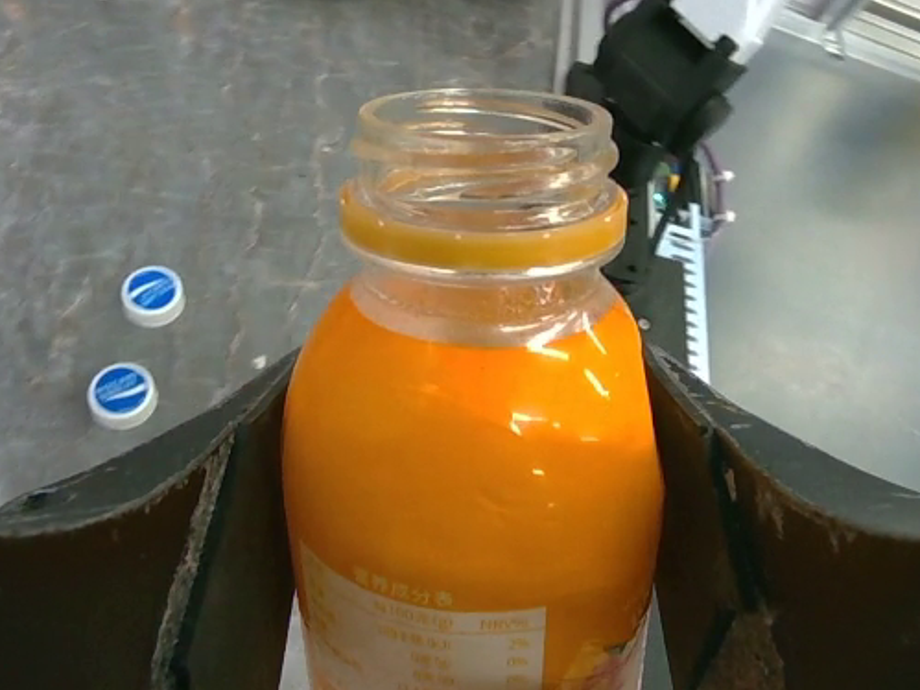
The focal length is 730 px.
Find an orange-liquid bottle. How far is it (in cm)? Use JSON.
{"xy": [472, 491], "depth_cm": 8.9}
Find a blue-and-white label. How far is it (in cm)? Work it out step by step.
Position in the image: (150, 288)
Opposite edges: (128, 288), (176, 288)
Apparent size = 176 - 128 = 48 px
Actual size ~ 2.4 cm
Depth = focal length * actual size / apparent size = 730 * 2.4 / 48 = 36.5 cm
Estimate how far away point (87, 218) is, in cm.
40.9
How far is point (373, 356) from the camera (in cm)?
9.7
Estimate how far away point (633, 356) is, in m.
0.110
